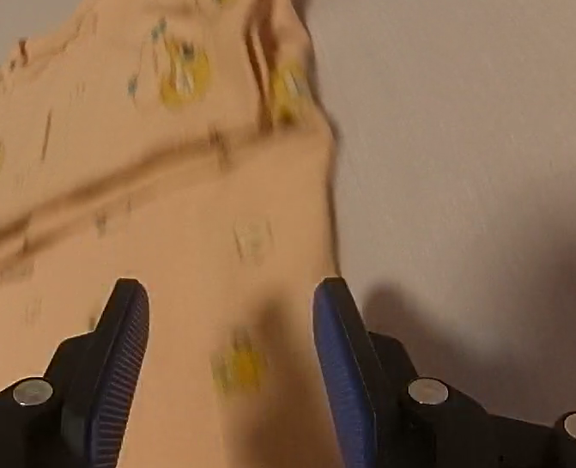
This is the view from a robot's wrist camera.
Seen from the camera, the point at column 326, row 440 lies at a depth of 5.2 inches.
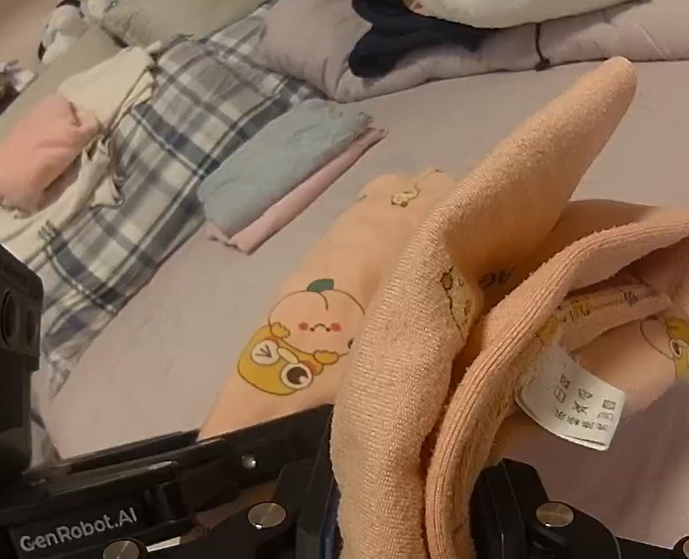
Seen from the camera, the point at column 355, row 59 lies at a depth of 28.7 inches.
